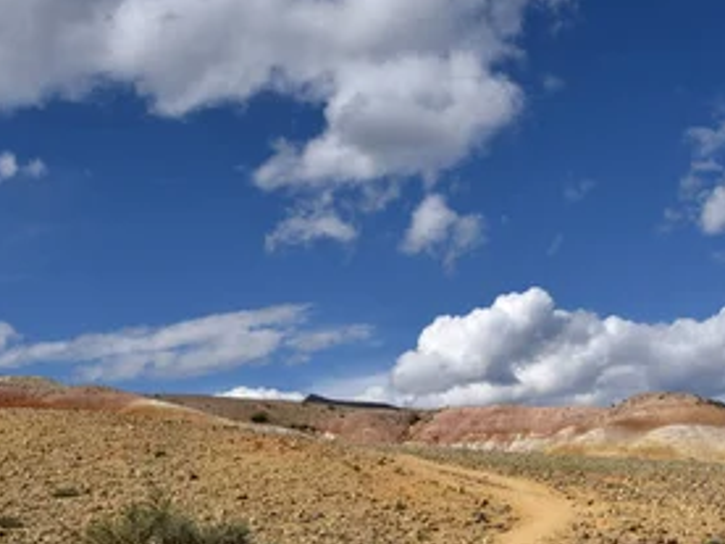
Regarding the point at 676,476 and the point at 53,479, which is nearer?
the point at 53,479

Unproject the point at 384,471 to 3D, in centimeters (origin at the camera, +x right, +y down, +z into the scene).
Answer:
(62, 538, 2758)

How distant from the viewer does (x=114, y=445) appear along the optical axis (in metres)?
27.5

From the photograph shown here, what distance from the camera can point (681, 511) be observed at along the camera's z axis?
23.0 meters

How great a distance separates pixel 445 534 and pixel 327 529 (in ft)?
8.35

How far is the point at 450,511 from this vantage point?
78.3 ft

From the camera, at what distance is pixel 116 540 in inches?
557

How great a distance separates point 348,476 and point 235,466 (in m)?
2.89

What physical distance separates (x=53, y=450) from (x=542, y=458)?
20.9m

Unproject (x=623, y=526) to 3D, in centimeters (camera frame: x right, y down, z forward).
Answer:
(536, 521, 2086)

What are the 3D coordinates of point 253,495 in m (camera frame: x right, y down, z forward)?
(-2.50, 5.15, 23.73)

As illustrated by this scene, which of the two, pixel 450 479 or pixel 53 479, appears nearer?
pixel 53 479

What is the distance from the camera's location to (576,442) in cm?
7913

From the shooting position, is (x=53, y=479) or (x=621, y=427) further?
(x=621, y=427)

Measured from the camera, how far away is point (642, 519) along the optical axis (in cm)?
2183

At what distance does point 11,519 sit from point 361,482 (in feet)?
28.9

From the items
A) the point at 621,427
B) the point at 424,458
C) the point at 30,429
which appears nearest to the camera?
the point at 30,429

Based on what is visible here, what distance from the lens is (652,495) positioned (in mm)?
26769

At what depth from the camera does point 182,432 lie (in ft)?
99.1

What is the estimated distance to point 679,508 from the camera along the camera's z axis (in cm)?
2350

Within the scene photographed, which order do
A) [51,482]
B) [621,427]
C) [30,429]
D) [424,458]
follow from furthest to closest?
[621,427] → [424,458] → [30,429] → [51,482]

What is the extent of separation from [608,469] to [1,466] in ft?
66.6

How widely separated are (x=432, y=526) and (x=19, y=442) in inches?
455
